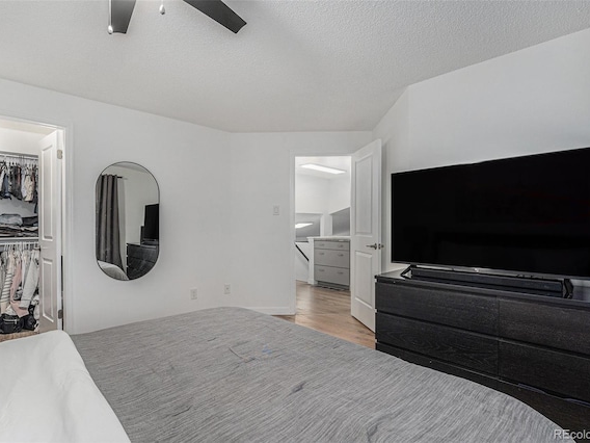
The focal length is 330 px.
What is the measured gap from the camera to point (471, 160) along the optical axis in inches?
96.0

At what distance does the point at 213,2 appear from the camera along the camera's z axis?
1460 millimetres

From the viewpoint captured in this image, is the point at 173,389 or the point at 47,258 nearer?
the point at 173,389

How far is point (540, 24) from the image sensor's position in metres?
1.93

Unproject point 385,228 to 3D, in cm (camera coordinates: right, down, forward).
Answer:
(93, 7, 335)

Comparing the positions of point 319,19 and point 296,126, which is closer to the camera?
point 319,19

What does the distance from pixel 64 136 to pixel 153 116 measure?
85 centimetres

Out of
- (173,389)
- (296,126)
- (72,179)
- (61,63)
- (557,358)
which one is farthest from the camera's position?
(296,126)

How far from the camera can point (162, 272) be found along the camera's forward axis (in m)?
3.46

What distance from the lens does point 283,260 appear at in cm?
409

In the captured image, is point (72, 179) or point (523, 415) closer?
point (523, 415)

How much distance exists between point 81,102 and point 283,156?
84.8 inches

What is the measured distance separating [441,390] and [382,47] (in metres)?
2.00

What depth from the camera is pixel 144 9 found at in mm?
1723

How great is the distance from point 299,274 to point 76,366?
19.2 feet

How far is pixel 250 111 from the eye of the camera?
3.35 meters

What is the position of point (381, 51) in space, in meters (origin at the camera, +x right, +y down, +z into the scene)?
(0.58, -1.13, 2.18)

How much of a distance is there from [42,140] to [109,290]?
66.7 inches

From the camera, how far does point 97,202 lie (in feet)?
9.89

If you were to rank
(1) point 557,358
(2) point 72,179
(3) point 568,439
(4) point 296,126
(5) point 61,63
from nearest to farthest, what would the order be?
(3) point 568,439 → (1) point 557,358 → (5) point 61,63 → (2) point 72,179 → (4) point 296,126

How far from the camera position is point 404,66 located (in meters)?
2.40

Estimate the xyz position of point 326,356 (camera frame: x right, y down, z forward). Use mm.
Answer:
(123, 527, 1280)

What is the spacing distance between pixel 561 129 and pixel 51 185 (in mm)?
4118
